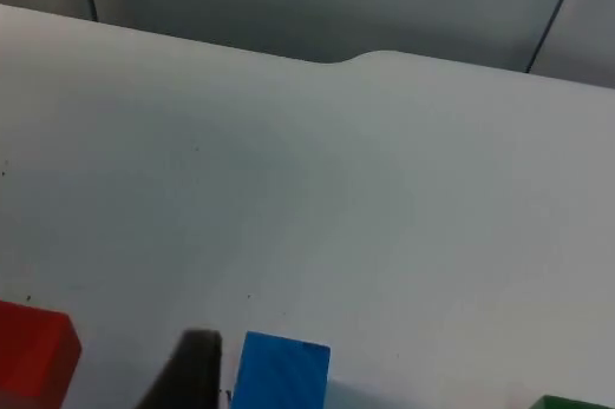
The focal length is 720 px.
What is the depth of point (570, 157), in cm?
55.4
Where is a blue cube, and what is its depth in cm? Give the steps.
Position in the image: (279, 387)
Endpoints: (234, 386), (323, 402)
Size in the image = √((323 − 234)² + (402 − 386)²) = 90 px
Actual size ≈ 4.9 cm
Depth = focal length × actual size / size in the image = 720 × 4.9 / 90 = 39.2 cm
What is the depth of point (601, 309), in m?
0.479
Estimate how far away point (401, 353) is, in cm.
45.9
